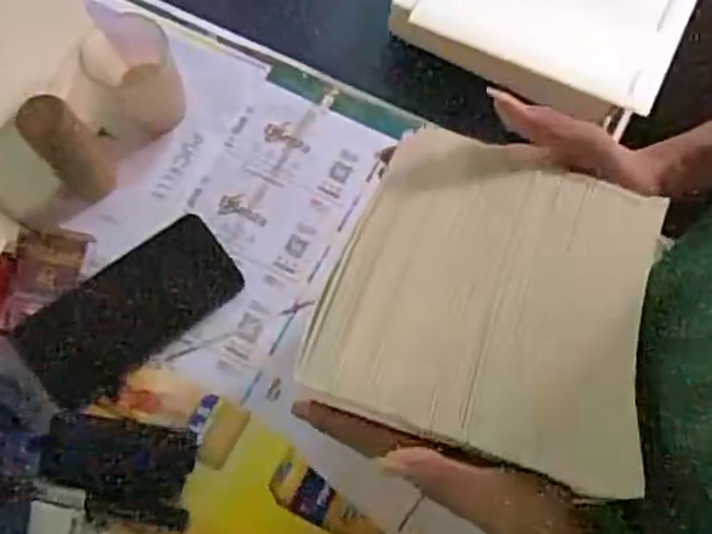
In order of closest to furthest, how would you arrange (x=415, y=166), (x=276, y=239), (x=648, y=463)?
(x=648, y=463) < (x=415, y=166) < (x=276, y=239)

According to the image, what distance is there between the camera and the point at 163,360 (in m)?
0.665

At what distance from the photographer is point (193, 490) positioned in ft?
2.072

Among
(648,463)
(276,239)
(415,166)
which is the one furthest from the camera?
(276,239)

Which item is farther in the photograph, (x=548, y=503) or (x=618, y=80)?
(x=618, y=80)

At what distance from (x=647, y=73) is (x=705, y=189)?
25.6cm

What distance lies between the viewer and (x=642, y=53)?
26.94 inches

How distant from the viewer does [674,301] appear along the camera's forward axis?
1.453 feet

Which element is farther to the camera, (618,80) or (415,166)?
(618,80)

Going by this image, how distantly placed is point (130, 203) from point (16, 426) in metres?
0.200

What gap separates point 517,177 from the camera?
443mm

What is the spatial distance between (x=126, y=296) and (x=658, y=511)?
452 mm

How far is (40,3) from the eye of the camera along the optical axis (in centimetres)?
59.3

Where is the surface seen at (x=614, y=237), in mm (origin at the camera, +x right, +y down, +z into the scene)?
(143, -16, 440)

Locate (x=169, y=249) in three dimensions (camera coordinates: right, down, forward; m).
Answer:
(-0.156, -0.015, 0.685)

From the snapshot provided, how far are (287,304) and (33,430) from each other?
0.218m

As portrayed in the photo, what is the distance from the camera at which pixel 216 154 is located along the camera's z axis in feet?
2.349

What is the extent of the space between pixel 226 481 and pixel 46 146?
30.4 cm

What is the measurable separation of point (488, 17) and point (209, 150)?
275 mm

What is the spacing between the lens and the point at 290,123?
2.361 ft

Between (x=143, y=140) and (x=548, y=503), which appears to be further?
(x=143, y=140)

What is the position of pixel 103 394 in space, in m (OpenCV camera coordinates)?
(-0.200, 0.102, 0.655)

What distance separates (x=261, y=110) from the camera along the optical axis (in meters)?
0.725
